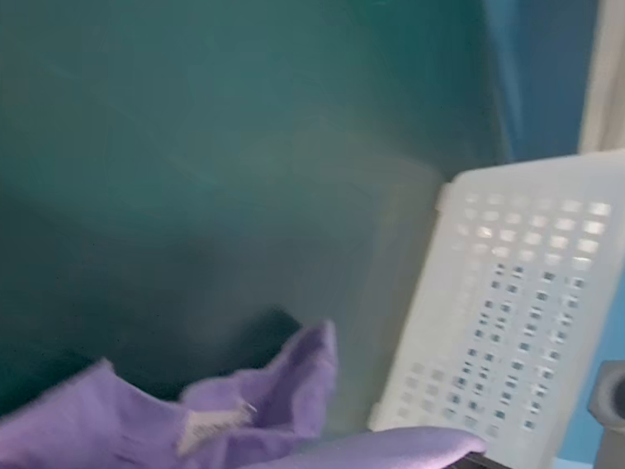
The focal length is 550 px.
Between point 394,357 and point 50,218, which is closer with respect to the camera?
point 50,218

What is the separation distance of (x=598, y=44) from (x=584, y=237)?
0.096 m

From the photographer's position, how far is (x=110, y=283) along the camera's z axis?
0.461 ft

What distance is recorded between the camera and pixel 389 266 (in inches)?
14.90

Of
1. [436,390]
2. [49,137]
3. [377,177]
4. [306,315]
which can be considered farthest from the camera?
[436,390]

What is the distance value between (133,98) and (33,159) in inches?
1.32

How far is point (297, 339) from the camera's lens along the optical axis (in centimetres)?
25.4

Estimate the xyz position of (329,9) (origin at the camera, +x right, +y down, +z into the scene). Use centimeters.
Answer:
(0.3, -7.6, 22.4)

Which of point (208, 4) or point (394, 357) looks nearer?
point (208, 4)

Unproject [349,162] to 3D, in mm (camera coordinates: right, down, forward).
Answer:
(13, -30, 277)

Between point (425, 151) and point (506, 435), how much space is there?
0.167 metres

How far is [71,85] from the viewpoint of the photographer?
116mm

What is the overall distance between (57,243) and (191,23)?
0.067m

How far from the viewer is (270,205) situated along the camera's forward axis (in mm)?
216

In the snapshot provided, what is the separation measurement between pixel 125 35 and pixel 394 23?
0.179 meters

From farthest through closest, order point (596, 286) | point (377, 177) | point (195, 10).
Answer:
point (596, 286) > point (377, 177) > point (195, 10)

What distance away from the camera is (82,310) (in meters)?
0.132

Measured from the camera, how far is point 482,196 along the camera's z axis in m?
0.427

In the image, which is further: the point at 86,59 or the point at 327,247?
the point at 327,247

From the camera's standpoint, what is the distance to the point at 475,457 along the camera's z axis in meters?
0.258

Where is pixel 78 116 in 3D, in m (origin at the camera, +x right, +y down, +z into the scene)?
(-0.052, -0.026, 0.119)

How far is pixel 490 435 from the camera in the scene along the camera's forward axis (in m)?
0.384

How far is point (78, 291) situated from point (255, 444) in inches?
4.00
